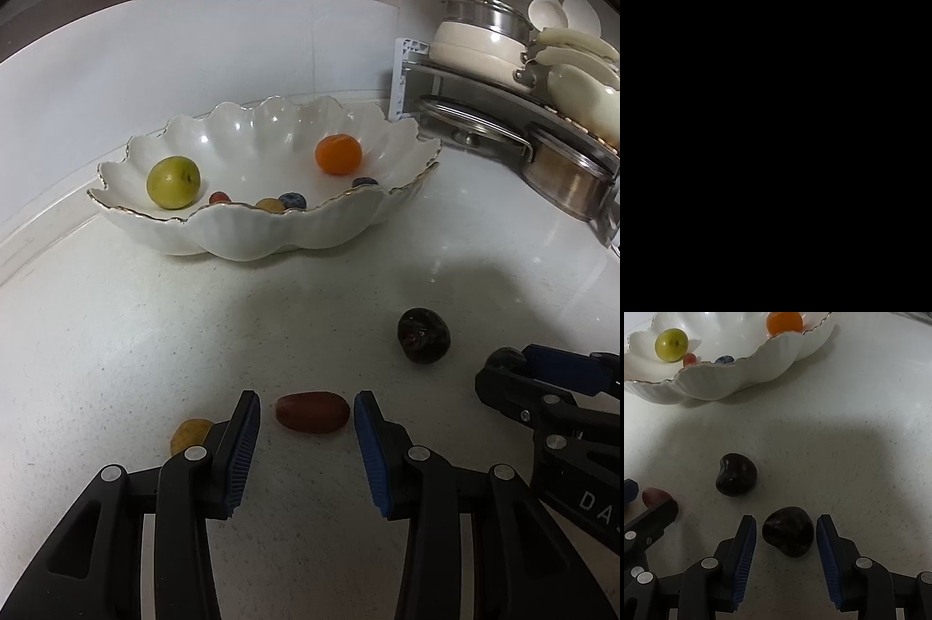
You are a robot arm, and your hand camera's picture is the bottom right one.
What does the dark glossy fruit near 736,479 measure across, in millimeters? 26 mm
I'd like the distance from the camera to the dark glossy fruit near 736,479. (in millimeters) 139 mm
